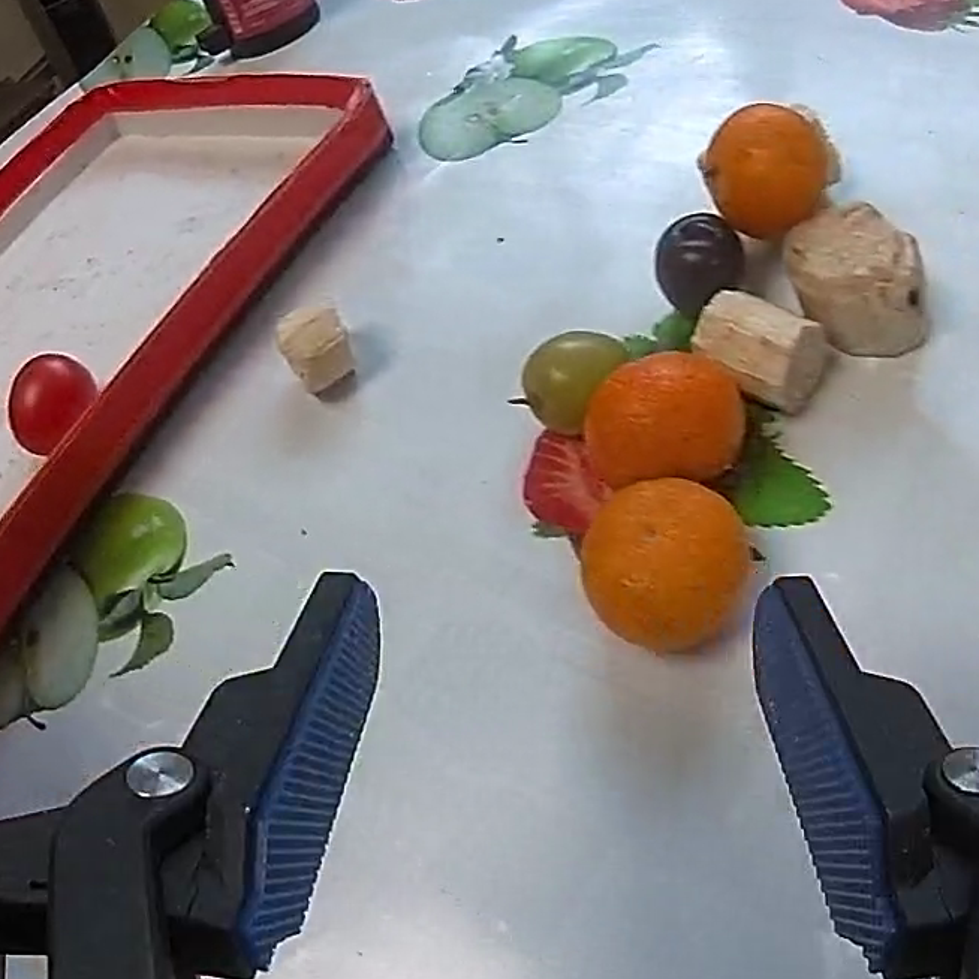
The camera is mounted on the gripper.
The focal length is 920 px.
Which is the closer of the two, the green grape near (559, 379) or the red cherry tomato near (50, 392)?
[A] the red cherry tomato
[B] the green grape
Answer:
B
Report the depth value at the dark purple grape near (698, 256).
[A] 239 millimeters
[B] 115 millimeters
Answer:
A
